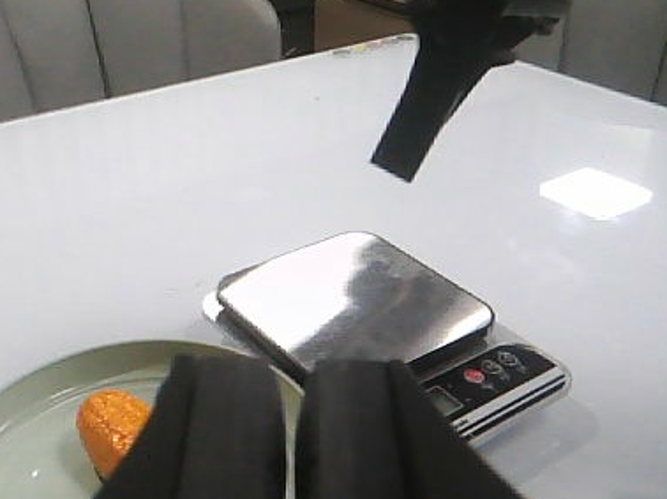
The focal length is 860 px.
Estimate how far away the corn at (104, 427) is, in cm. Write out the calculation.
Actual span ~ 3.6 cm
Endpoints: (87, 453), (128, 394)
Span in the image = sqrt((128 - 87)**2 + (453 - 394)**2) = 72 px
Distance = focal length * actual span / span in the image = 860 * 3.6 / 72 = 43.0 cm
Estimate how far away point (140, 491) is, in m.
0.09
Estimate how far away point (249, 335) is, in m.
0.53
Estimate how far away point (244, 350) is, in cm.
53.4
